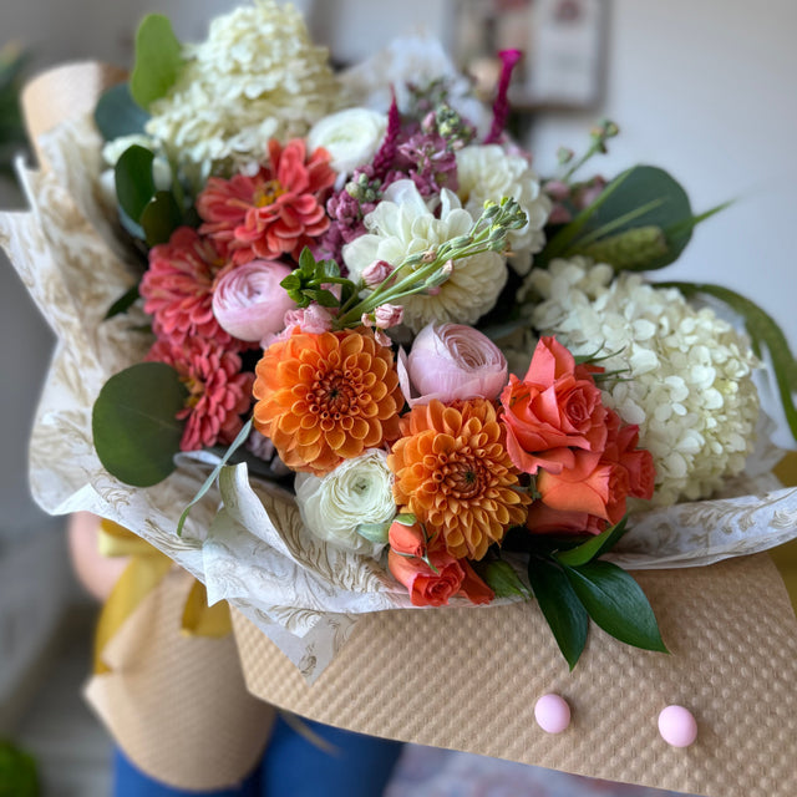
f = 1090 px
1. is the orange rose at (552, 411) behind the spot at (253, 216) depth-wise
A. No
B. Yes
A
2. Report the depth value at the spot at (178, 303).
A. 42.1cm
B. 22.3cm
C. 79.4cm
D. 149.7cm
C
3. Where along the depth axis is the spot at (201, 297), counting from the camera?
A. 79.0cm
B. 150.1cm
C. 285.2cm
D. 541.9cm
A
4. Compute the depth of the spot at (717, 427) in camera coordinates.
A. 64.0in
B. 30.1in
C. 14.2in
B
